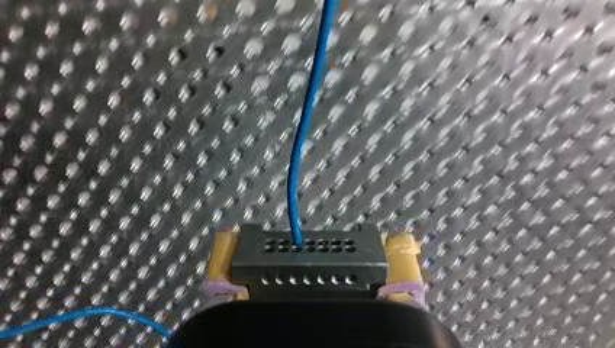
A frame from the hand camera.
Query: What depth does the camera see the perforated metal counter near (109, 145) at?
(A) 73 millimeters (B) 255 millimeters (C) 136 millimeters
Result: B
Query: As seen in the photo, which lies farther from the camera: the spot at pixel (134, 244) or the spot at pixel (448, 118)?
(A) the spot at pixel (134, 244) (B) the spot at pixel (448, 118)
Result: A
Query: whats closer to the camera the spot at pixel (388, 139) or the spot at pixel (554, 302)
(A) the spot at pixel (554, 302) (B) the spot at pixel (388, 139)
Result: B
Query: Find the depth of the spot at pixel (84, 34).
(A) 50 millimeters (B) 481 millimeters (C) 226 millimeters (D) 107 millimeters
Result: C
Query: Where along the depth axis is the spot at pixel (128, 221), counting from the camera?
(A) 1720 millimeters (B) 279 millimeters (C) 938 millimeters (D) 511 millimeters
Result: B
Query: what is distance of the spot at pixel (44, 193) to the camera
(A) 158 millimeters (B) 792 millimeters (C) 463 millimeters (D) 270 millimeters
Result: D
